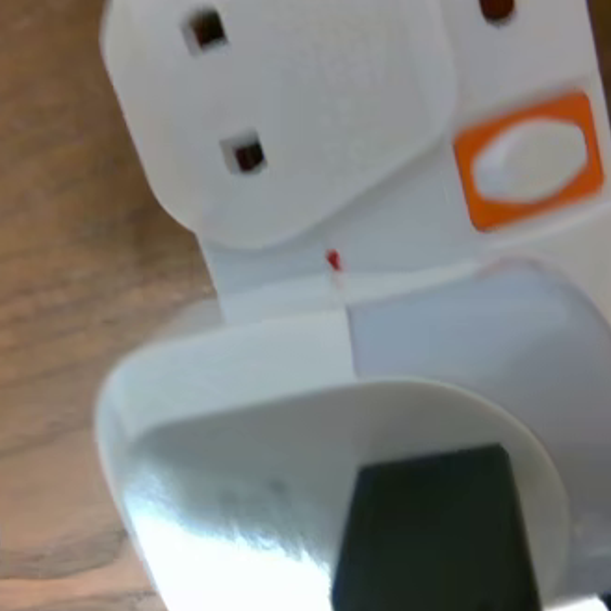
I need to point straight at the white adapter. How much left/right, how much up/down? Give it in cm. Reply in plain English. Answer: Aiming the tool tip at the white adapter without moving forward requires 1.6 cm to the right and 5.9 cm up.
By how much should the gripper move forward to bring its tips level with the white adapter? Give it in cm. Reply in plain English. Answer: Along the tool axis, the white adapter sits beyond the tool tip by 1.8 cm.
